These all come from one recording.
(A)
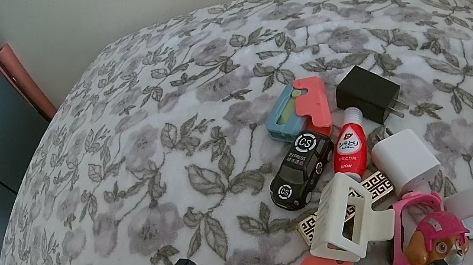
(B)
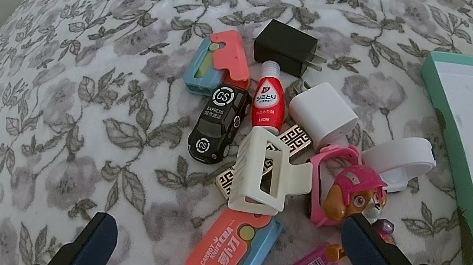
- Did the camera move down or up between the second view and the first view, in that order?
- up
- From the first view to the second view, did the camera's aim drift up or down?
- down
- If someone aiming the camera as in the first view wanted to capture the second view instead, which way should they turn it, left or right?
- right
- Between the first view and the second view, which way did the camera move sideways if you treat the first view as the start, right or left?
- right
